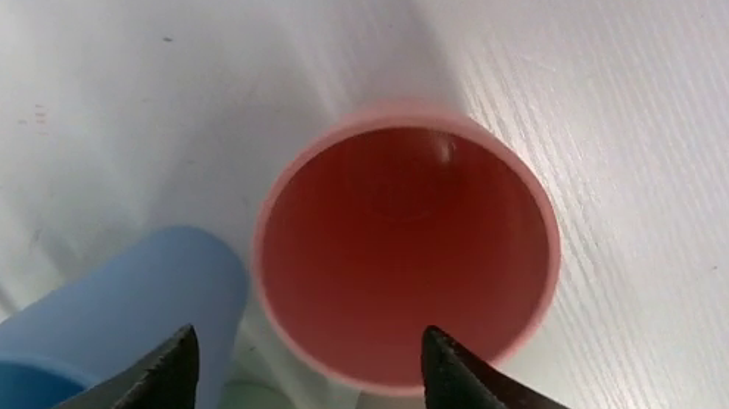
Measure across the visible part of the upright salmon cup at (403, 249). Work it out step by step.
Physical span ≈ 7.6 cm
Edges: (264, 305), (545, 193)
Span in pixels = √((545 − 264)² + (305 − 193)²) = 302 px
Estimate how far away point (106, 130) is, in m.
0.256
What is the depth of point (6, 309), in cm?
30.3
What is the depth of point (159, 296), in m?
0.198
